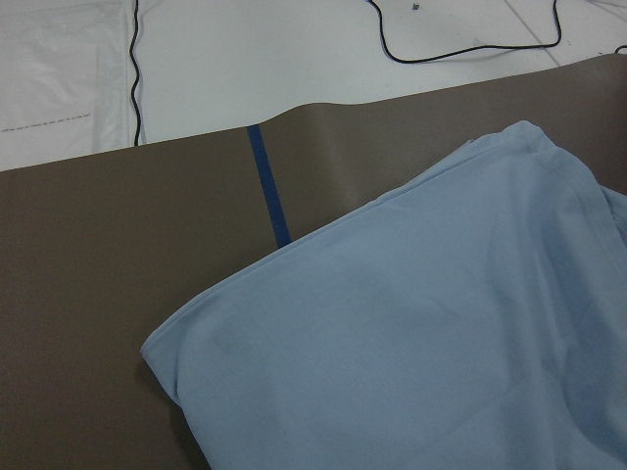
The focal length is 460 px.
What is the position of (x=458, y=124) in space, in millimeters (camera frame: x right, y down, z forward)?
(121, -95, 382)

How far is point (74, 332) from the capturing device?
0.947 feet

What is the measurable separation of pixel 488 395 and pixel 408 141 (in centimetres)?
20.2

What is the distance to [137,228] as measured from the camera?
1.079ft

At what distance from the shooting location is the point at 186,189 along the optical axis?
1.136 ft

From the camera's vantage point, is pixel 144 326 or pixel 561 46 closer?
pixel 144 326

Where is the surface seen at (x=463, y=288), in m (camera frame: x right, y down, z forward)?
(0.100, 0.034, 0.304)

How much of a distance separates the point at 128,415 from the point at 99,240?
0.126 m

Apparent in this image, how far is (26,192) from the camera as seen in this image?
1.132 ft

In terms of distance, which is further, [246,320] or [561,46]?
[561,46]

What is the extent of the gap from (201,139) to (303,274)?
150 mm

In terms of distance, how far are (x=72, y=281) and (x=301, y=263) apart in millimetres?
155

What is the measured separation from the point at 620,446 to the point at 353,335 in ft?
0.529

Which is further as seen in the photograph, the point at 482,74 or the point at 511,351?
the point at 482,74

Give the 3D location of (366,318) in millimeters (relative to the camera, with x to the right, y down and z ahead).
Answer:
(34, 52, 293)

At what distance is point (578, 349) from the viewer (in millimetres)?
283

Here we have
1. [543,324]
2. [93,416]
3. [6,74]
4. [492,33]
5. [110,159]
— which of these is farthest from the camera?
[492,33]

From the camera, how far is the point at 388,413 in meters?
0.263

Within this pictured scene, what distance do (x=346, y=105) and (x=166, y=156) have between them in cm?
15.6

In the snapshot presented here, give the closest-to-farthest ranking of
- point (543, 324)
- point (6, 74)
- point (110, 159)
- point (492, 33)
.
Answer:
point (543, 324) < point (110, 159) < point (6, 74) < point (492, 33)

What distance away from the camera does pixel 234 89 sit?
556 millimetres

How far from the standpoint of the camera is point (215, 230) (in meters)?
0.328

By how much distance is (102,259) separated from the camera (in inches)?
12.43
